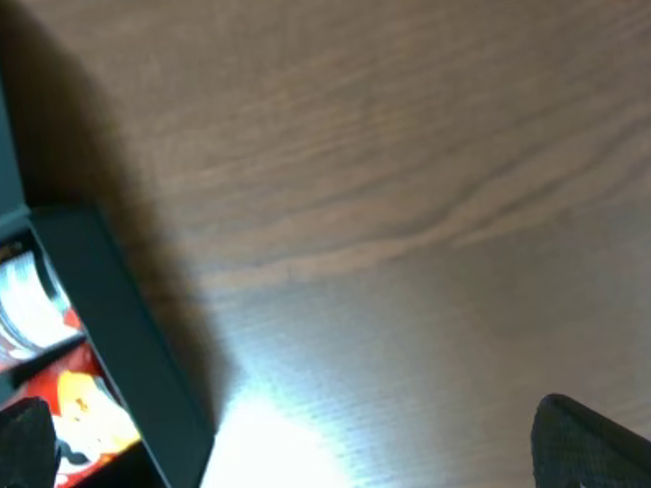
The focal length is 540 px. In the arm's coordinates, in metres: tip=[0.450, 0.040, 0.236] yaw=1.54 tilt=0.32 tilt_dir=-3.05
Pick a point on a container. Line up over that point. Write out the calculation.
Container: at (120, 359)
Going straight down, the gripper lands at: (303, 252)
Offset right in the picture ≈ -0.097 m
Offset up in the picture ≈ -0.051 m
Picture right, in the arm's axes = (cos(yaw), sin(yaw)) = (cos(1.54), sin(1.54)) = (0.031, 1.000)
Picture up, in the arm's axes = (-sin(yaw), cos(yaw)) = (-1.000, 0.031)
Move = offset right × picture right + offset up × picture up = -0.097 × (0.031, 1.000) + (-0.051) × (-1.000, 0.031) = (0.048, -0.099) m
New position = tip + move = (0.450, 0.040) + (0.048, -0.099) = (0.498, -0.059) m
Distance to move = √(0.048² + (-0.099)²) = 0.110 m
Already lined up (within 0.02 m)? 0.110 ≥ 0.02, so no
